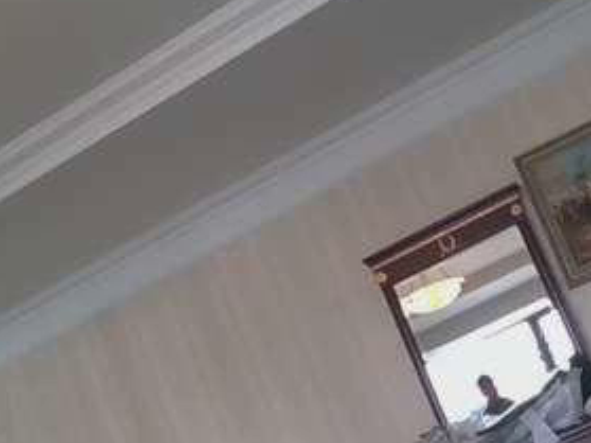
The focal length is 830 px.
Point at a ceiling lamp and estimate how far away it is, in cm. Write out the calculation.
Location: (433, 297)
Edges: (406, 310), (462, 282)
Span in pixels = sqrt((462 - 406)^2 + (310 - 282)^2) = 63 px
Actual span: about 27.6 cm
Distance from the camera = focal length * actual span / span in pixels = 830 * 27.6 / 63 = 363.6 cm
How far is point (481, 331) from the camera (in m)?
3.53
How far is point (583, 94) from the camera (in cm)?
344.1
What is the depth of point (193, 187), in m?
3.71
